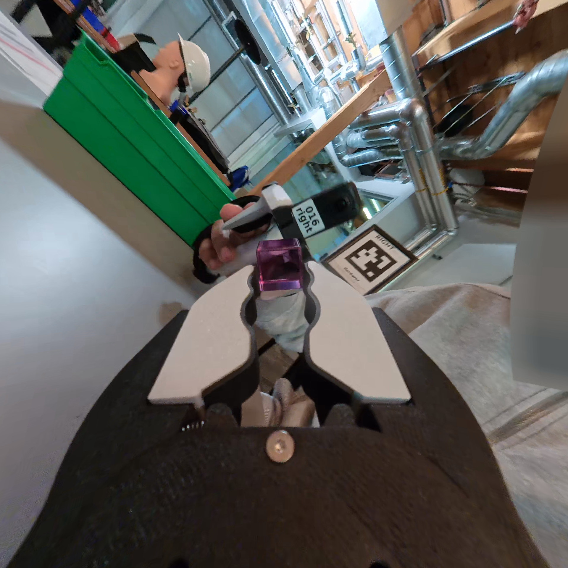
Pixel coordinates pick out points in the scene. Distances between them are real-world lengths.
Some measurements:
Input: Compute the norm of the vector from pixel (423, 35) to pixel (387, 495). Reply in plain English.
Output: The straight-line distance between pixel (423, 35) and pixel (387, 495) is 3.92 meters.
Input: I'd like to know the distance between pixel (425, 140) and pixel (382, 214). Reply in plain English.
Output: As the crow flies, pixel (425, 140) to pixel (382, 214) is 1.02 meters.
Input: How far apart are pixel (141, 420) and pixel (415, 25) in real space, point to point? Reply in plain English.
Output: The distance of pixel (141, 420) from pixel (415, 25) is about 3.89 meters.
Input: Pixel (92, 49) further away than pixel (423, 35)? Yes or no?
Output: No.
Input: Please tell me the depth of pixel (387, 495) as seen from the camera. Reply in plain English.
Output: The z-distance from the camera to pixel (387, 495) is 0.04 meters.
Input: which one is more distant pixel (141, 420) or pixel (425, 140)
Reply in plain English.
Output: Between pixel (141, 420) and pixel (425, 140), the object deeper in the scene is pixel (425, 140).
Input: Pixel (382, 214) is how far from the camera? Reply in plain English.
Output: The range from the camera to pixel (382, 214) is 3.22 meters.
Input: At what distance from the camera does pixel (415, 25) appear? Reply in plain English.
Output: The distance between the lens and pixel (415, 25) is 2.47 meters.
